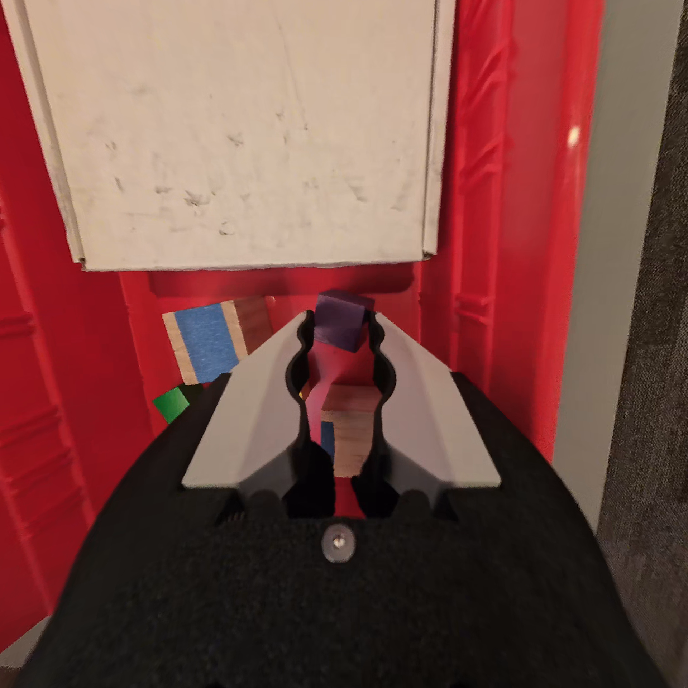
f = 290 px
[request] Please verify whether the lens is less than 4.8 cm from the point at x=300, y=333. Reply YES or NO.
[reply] NO.
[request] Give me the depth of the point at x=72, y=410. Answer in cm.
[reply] 15.2 cm.
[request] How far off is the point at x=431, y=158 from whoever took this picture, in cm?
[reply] 10.5 cm.
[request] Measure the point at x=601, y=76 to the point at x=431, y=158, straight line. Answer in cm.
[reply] 12.0 cm.
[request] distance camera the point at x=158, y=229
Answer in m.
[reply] 0.120 m.
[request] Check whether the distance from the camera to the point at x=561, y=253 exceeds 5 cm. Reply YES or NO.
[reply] YES.
